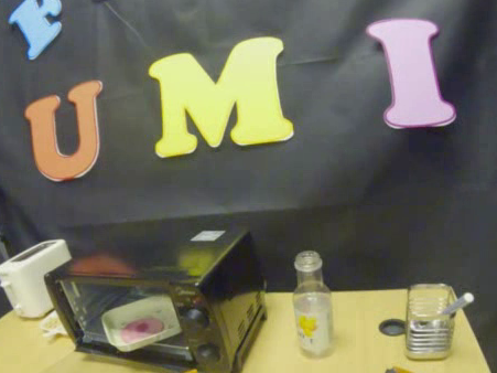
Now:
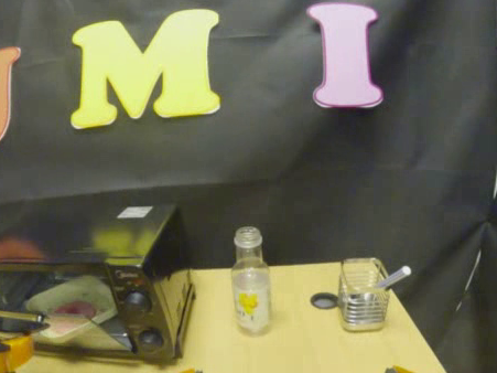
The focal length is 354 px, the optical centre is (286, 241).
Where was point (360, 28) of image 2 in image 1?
[423, 43]
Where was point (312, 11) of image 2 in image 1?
[371, 30]
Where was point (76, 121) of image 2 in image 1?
[160, 150]
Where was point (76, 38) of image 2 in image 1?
[152, 71]
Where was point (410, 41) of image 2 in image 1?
[478, 53]
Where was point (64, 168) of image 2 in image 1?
[152, 193]
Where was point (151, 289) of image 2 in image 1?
[209, 307]
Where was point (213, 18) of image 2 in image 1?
[277, 45]
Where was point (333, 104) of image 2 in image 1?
[405, 124]
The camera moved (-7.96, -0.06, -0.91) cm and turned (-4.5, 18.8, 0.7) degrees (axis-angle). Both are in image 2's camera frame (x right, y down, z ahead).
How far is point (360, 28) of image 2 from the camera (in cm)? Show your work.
Same point in image 1: (423, 43)
Lens distortion: too large to triangulate
Depth ≈ 65.8 cm
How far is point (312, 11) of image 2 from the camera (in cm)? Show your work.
Same point in image 1: (371, 30)
Lens distortion: too large to triangulate
Depth ≈ 63.2 cm
